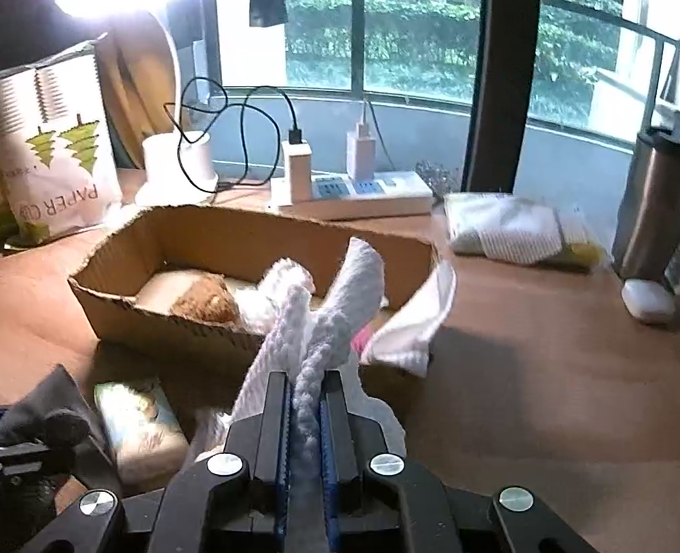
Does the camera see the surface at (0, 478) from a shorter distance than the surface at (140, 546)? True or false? false
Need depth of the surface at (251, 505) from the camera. 7.1 cm
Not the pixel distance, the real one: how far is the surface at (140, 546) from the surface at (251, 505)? 2.4 cm
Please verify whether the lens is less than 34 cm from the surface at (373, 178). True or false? false
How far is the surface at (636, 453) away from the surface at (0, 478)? 38.5 cm
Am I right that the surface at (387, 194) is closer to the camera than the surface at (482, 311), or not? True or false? false
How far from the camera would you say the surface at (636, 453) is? 22.7 cm
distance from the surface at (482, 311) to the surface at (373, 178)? 23.0 cm
